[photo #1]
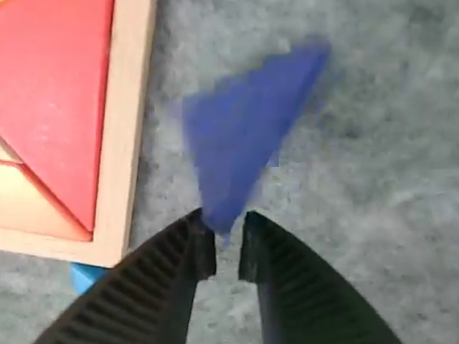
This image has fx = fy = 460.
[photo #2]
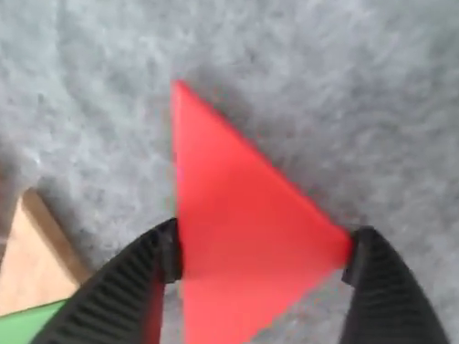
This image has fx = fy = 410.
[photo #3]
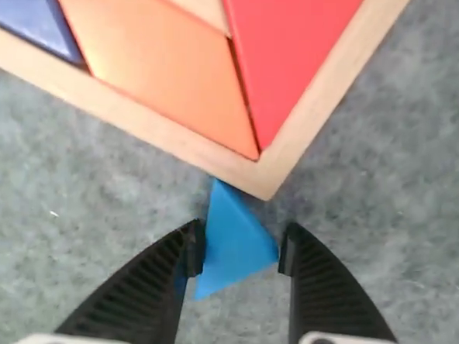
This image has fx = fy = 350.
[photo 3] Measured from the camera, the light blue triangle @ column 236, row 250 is 4.3 inches away.
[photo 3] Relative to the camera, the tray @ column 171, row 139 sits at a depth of 3.8 inches.
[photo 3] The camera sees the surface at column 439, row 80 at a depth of 4.0 inches.
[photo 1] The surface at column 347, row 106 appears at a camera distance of 5.6 inches.
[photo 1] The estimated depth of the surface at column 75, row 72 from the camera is 5.1 inches.
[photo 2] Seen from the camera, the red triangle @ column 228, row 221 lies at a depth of 4.3 inches.
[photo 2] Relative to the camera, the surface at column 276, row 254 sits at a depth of 4.5 inches.
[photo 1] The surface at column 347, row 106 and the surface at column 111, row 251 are 3.6 inches apart.
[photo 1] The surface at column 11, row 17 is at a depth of 4.9 inches.
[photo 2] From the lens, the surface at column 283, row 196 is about 4.1 inches away.
